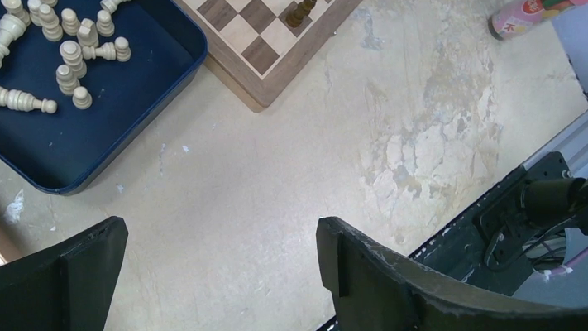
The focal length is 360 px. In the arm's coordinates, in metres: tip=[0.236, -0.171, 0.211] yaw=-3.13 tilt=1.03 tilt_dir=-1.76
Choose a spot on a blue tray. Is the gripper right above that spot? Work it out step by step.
Blue tray: at (59, 146)
Going straight down, the gripper lands at: (168, 225)
Error right in the picture ≈ -0.098 m
Error up in the picture ≈ 0.067 m
Picture right, in the arm's axes = (cos(yaw), sin(yaw)) = (cos(-3.13), sin(-3.13)) = (-1.000, -0.012)
Picture up, in the arm's axes = (-sin(yaw), cos(yaw)) = (0.012, -1.000)
Move = error right × picture right + error up × picture up = -0.098 × (-1.000, -0.012) + 0.067 × (0.012, -1.000) = (0.099, -0.066) m
Goal = tip + move = (0.236, -0.171) + (0.099, -0.066) = (0.335, -0.237) m
Length of the move = √(0.099² + (-0.066)²) = 0.119 m
Lined up (within 0.02 m)? 0.119 ≥ 0.02, so no
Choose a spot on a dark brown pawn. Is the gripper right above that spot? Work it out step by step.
Dark brown pawn: at (296, 16)
Going straight down, the gripper lands at: (168, 225)
Error right in the picture ≈ 0.114 m
Error up in the picture ≈ 0.210 m
Picture right, in the arm's axes = (cos(yaw), sin(yaw)) = (cos(-3.13), sin(-3.13)) = (-1.000, -0.012)
Picture up, in the arm's axes = (-sin(yaw), cos(yaw)) = (0.012, -1.000)
Move = error right × picture right + error up × picture up = 0.114 × (-1.000, -0.012) + 0.210 × (0.012, -1.000) = (-0.111, -0.211) m
Goal = tip + move = (0.236, -0.171) + (-0.111, -0.211) = (0.125, -0.382) m
Length of the move = √((-0.111)² + (-0.211)²) = 0.238 m
Lined up (within 0.02 m)? 0.238 ≥ 0.02, so no
